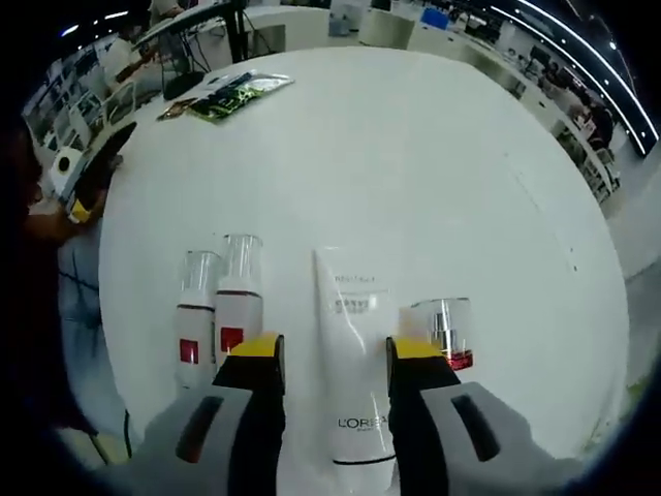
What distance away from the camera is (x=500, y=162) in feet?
0.822

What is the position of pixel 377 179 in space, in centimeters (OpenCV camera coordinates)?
(4.2, -6.3, 20.7)

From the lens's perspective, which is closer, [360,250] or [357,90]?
[360,250]

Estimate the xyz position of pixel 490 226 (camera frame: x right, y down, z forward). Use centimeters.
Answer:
(17.1, -1.7, 19.7)

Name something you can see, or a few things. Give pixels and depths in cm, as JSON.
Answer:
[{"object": "white table", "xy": [413, 156], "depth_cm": 22.7}, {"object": "packets", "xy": [232, 95], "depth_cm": 25.8}]

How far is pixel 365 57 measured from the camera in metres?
0.378

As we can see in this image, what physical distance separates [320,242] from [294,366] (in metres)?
0.098

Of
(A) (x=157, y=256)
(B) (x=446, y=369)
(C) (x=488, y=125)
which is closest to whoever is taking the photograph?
(B) (x=446, y=369)

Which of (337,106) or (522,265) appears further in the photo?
(337,106)

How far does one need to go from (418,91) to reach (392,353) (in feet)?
1.385

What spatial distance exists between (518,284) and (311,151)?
0.886 feet

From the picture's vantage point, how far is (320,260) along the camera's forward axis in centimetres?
16.9

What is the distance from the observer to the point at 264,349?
87 mm

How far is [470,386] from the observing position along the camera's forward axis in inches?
2.11

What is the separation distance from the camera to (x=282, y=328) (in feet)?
0.475

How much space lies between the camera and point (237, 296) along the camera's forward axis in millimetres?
121

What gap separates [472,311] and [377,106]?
11.25 inches

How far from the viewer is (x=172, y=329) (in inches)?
5.31
